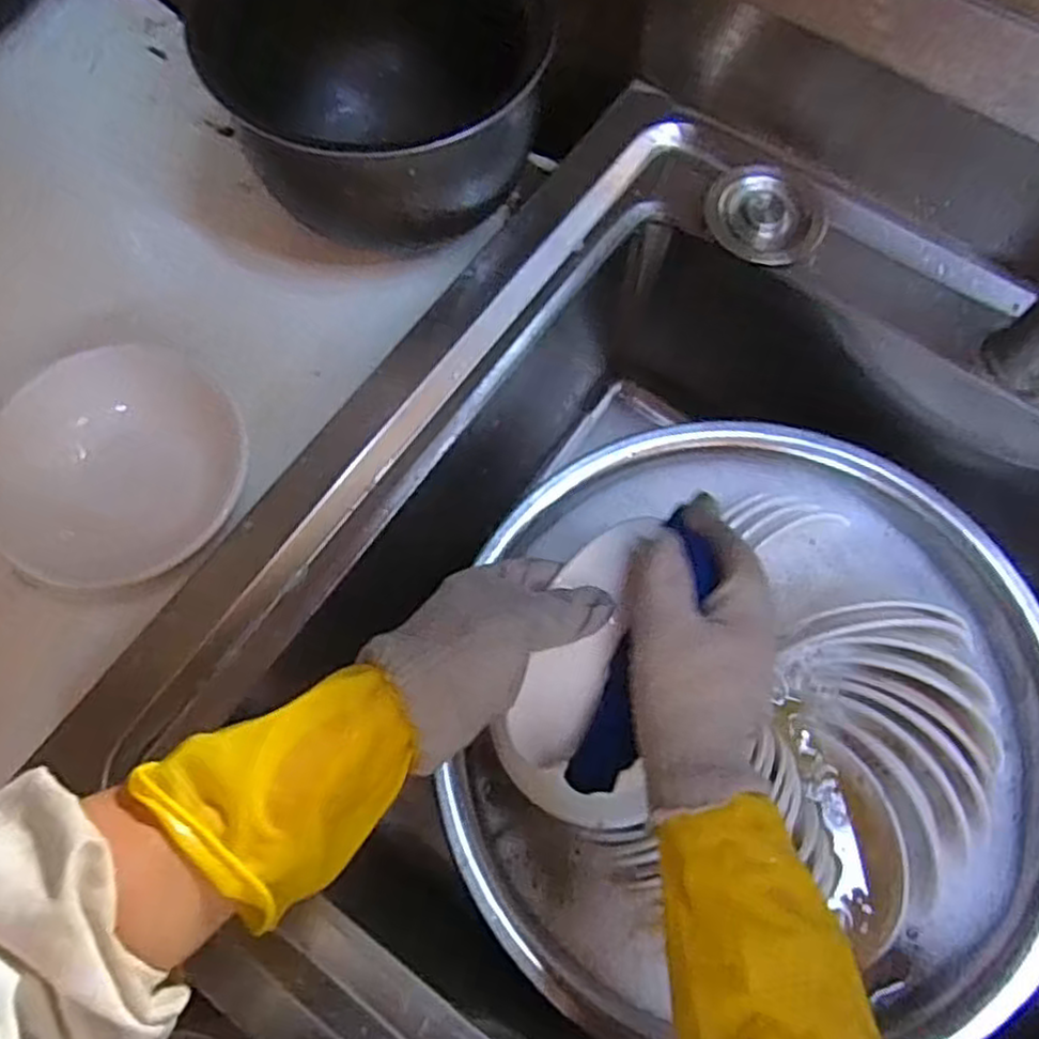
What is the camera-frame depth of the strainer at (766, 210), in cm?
55.4
